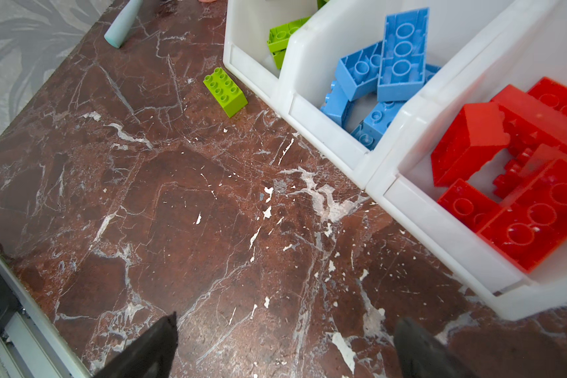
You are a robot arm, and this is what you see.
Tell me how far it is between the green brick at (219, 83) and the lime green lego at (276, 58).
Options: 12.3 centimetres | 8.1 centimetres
8.1 centimetres
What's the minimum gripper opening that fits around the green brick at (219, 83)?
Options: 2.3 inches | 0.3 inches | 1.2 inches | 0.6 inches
1.2 inches
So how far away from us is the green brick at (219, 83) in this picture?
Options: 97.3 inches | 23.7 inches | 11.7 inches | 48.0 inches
11.7 inches
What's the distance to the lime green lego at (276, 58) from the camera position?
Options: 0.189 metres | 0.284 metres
0.284 metres
